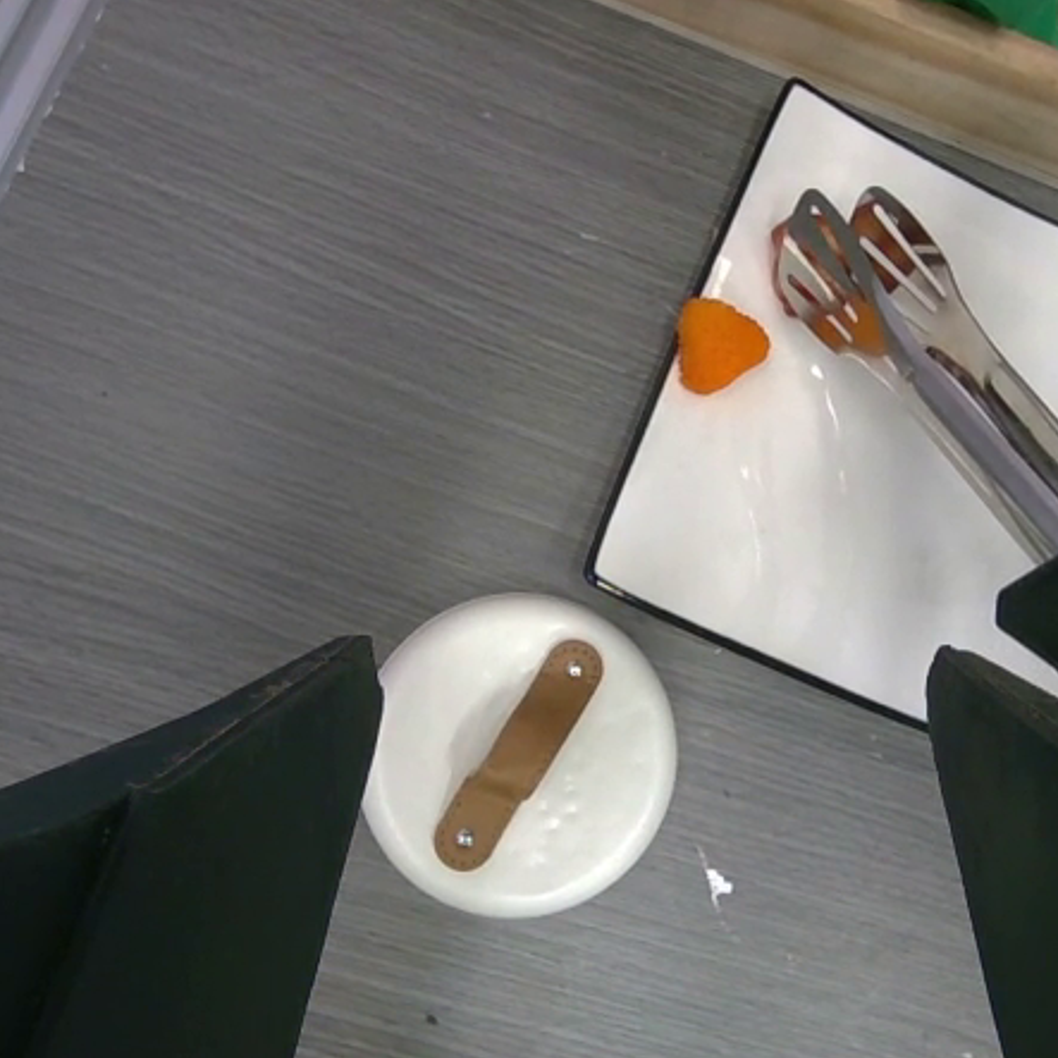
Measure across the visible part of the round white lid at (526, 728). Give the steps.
Real size: about 10.2 cm
Edges: (502, 915), (543, 597)
Apparent size = sqrt((543 - 502)^2 + (915 - 597)^2) = 321 px
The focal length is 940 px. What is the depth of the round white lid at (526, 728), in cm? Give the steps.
Distance from the camera = focal length * real size / apparent size = 940 * 10.2 / 321 = 29.9 cm
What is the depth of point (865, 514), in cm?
34.9
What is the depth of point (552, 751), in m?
0.29
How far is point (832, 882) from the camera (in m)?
0.34
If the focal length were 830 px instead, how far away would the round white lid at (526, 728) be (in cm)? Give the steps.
Distance from the camera = focal length * real size / apparent size = 830 * 10.2 / 321 = 26.4 cm
